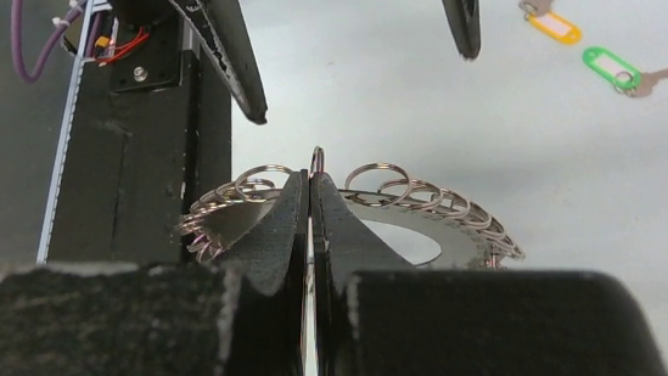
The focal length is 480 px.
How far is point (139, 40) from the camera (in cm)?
48.0
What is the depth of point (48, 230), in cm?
41.0
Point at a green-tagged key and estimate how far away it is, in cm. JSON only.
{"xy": [621, 73], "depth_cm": 39.1}
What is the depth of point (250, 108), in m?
0.15
